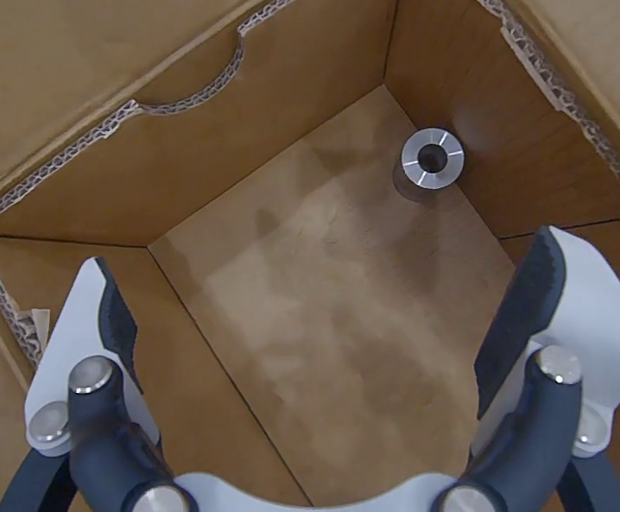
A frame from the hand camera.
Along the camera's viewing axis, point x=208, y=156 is 24.7 cm out.
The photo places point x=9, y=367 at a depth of 17.2 cm.
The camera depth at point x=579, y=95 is 14.3 cm.
